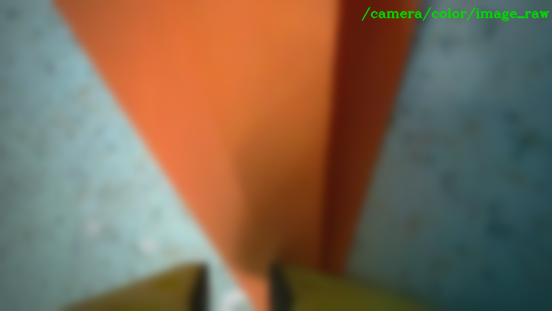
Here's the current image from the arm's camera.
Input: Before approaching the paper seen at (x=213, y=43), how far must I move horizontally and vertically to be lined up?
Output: left: 6 mm, up: 53 mm
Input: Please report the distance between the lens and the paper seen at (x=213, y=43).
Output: 84 mm
